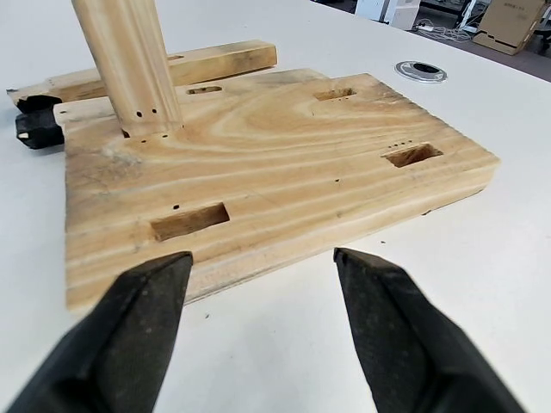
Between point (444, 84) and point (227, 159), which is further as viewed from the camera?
point (444, 84)

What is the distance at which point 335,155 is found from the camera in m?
0.18

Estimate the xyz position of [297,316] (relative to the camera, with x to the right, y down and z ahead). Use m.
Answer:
(0.013, 0.045, 0.133)

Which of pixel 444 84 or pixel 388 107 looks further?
pixel 444 84

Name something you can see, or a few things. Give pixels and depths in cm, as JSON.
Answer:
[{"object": "flat rectangular wooden seat board", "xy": [284, 146], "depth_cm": 17.9}]

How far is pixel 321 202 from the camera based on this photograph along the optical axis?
0.15m

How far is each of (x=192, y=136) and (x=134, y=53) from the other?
53mm

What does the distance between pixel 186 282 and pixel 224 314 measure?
0.05 m

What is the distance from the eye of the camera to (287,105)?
215mm

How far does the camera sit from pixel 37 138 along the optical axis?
194mm

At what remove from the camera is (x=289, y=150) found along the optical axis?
17.7 centimetres

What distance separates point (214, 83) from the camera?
0.23 meters

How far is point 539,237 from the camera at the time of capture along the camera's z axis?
172 mm

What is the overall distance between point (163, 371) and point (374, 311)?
6.2 centimetres

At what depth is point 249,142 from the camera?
179 mm

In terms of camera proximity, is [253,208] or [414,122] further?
[414,122]

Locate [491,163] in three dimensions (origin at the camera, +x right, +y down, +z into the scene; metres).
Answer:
(0.151, -0.045, 0.180)

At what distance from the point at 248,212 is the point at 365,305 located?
0.08 meters
